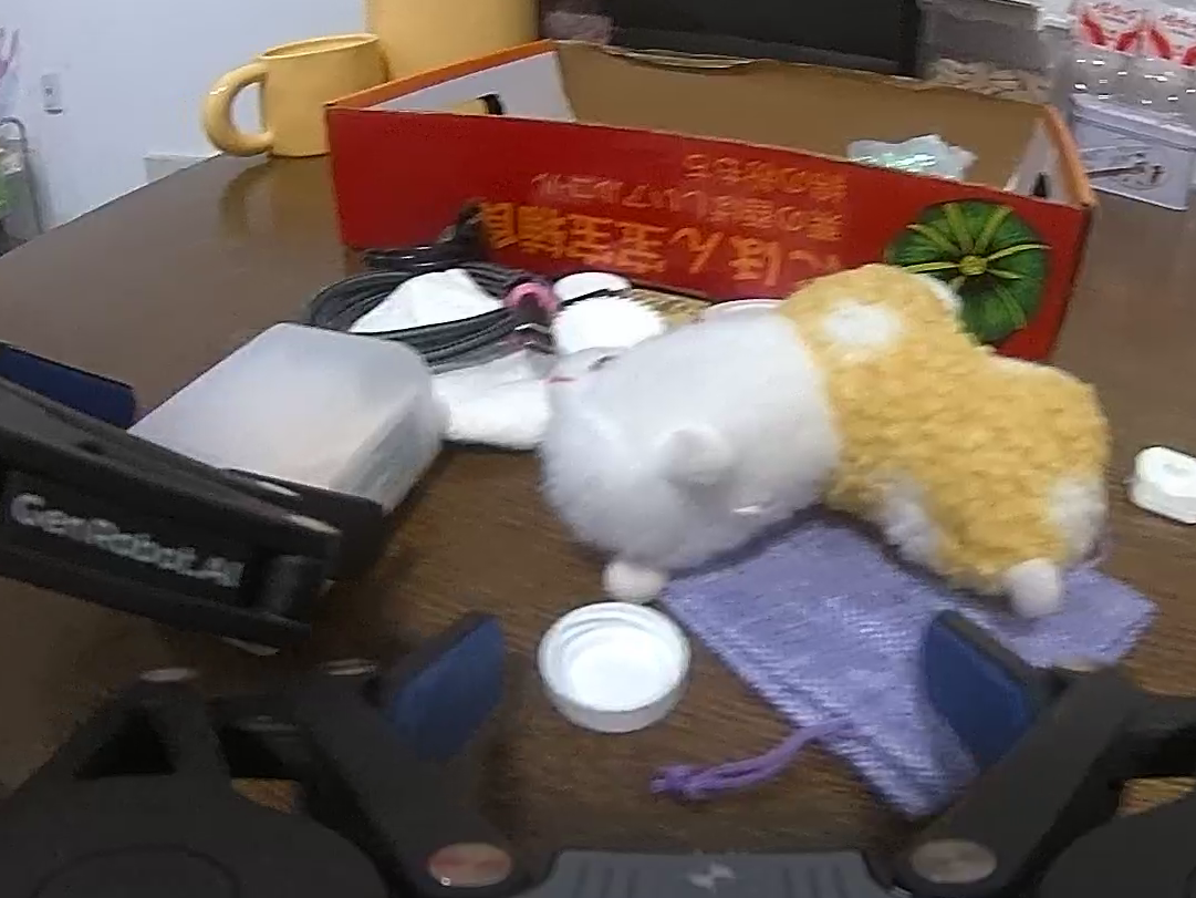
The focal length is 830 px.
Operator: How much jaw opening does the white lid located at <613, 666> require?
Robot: Approximately 3.2 cm.
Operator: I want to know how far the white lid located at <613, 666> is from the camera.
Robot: Approximately 16.5 cm.
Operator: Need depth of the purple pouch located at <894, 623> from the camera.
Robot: Approximately 18.5 cm.
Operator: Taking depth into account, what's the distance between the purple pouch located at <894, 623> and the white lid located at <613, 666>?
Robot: Approximately 6.6 cm.
